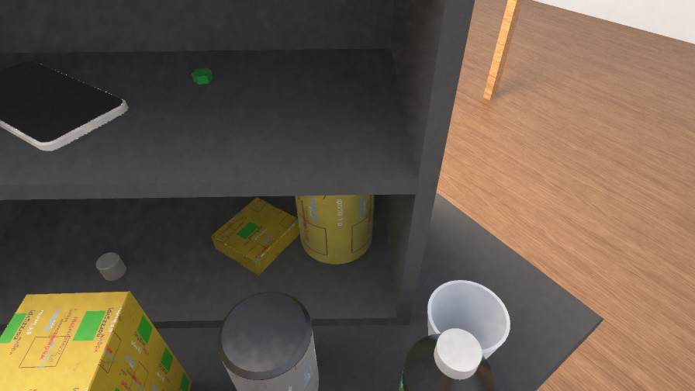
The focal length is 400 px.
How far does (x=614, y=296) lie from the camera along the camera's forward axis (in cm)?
119.4

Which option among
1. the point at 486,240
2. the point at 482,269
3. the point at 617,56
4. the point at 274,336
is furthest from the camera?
the point at 617,56

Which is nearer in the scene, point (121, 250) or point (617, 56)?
point (121, 250)

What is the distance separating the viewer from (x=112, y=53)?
0.441 m

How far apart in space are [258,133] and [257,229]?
18.0cm

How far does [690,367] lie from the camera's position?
104.4 cm

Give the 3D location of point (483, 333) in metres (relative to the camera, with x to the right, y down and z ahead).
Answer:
(0.134, 0.137, 0.399)

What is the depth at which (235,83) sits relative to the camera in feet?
1.289

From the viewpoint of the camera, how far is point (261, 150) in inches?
12.44

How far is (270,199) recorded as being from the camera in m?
0.557

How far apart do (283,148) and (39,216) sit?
0.424m

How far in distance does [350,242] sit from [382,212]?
0.342ft

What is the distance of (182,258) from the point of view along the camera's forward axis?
485 millimetres

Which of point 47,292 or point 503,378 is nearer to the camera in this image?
point 503,378

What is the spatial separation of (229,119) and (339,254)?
19.5 cm

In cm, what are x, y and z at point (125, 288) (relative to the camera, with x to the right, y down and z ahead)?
(-25.0, 10.5, 45.5)

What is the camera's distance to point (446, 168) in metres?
1.616
